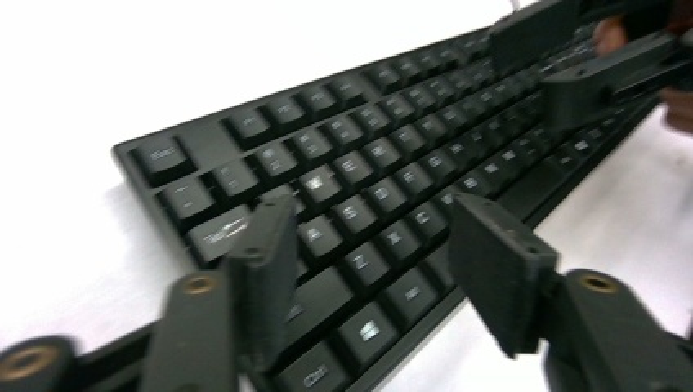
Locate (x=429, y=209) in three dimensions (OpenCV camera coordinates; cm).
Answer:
(3.7, 0.6, 16.0)

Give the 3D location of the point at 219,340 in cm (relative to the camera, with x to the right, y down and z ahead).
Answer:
(-2.0, 2.2, 5.5)

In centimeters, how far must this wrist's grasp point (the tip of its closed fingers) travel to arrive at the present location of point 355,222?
3.2

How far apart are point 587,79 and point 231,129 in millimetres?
138

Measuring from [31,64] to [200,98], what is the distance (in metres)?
0.075

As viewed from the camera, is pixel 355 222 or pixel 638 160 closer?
pixel 355 222

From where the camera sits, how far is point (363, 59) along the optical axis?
0.785 ft

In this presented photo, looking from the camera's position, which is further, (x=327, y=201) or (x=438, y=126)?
(x=438, y=126)

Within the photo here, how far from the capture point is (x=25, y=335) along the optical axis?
11.2 cm

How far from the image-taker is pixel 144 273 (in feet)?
0.433

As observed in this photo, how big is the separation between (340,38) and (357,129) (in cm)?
10.7

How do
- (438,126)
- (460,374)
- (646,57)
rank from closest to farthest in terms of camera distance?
(646,57) < (460,374) < (438,126)

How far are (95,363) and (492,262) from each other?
0.259 ft

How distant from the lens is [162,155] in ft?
0.445

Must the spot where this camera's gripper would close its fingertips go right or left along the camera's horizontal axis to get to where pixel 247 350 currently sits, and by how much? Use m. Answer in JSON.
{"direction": "left", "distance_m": 0.030}

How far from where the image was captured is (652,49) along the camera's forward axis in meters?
0.122

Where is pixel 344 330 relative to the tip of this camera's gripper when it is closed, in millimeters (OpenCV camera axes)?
(-10, 39, 10)

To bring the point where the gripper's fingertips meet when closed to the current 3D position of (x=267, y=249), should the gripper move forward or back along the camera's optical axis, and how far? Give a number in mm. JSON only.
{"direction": "back", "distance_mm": 40}

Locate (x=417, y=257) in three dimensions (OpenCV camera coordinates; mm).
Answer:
(30, 26, 151)

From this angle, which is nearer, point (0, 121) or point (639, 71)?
point (639, 71)

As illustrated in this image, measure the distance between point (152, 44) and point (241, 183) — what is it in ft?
0.376

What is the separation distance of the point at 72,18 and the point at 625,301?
0.256 m

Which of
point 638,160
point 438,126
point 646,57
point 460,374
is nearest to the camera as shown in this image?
point 646,57

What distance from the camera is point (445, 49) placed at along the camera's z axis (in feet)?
0.757

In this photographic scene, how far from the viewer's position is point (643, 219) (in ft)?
0.764

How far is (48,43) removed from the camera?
17.4cm

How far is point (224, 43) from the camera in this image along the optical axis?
0.209 meters
